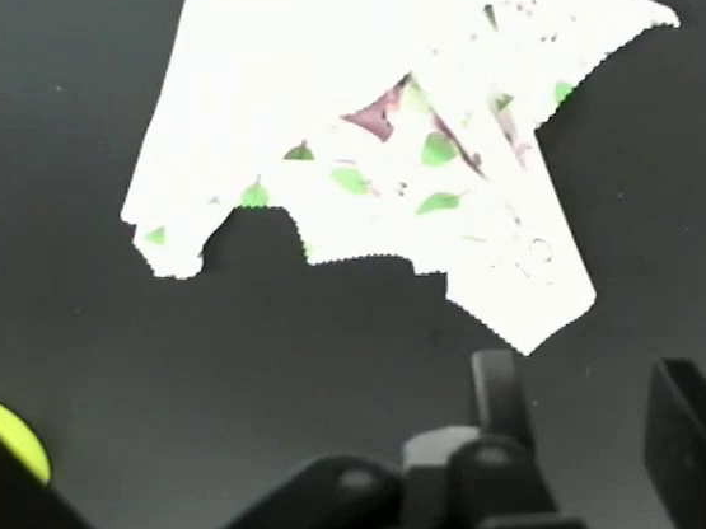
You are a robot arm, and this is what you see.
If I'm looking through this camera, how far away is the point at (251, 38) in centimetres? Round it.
35 cm
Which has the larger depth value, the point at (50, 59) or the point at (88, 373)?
The point at (88, 373)
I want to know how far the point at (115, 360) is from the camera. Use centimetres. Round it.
45 cm
